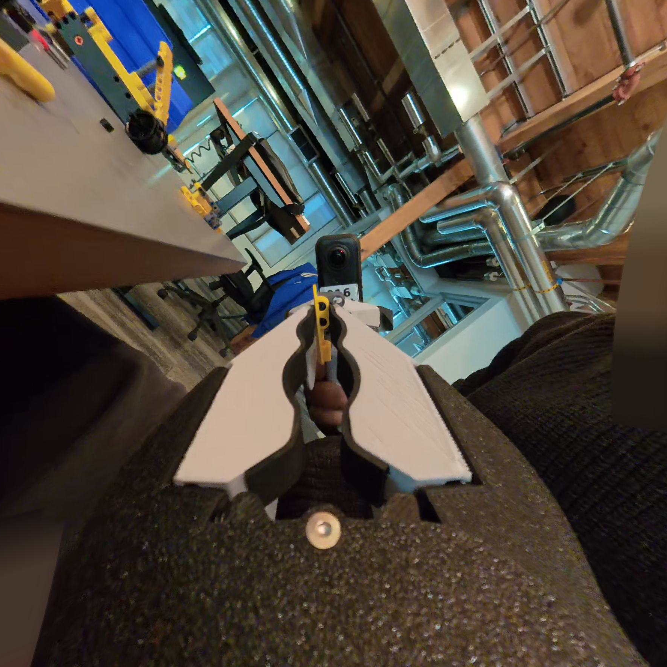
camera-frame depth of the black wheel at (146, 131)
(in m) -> Maybe 0.284 meters.
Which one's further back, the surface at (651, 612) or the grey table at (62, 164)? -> The surface at (651, 612), by depth.
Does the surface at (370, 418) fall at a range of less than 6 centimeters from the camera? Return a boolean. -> false
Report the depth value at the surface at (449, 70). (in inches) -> Estimated at 89.3 inches.
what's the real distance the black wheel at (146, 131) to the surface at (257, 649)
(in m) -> Around 0.377 meters, point to point.
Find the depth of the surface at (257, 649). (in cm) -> Roughly 3.9 centimeters from the viewpoint.
